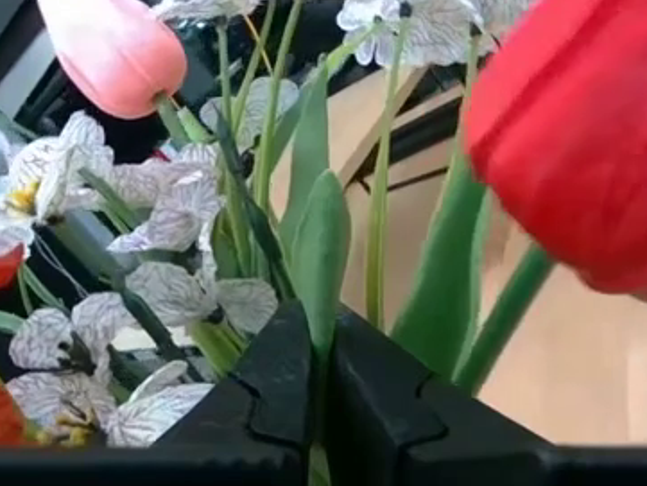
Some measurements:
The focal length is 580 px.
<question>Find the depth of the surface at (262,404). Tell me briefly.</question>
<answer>Maybe 6.5 cm.</answer>
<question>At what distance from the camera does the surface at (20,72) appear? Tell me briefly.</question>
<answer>About 414.0 cm.</answer>
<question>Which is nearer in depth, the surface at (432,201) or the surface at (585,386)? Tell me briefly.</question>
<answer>Looks like the surface at (585,386).</answer>
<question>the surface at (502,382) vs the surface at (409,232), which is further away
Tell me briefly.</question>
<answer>The surface at (409,232), by depth.</answer>
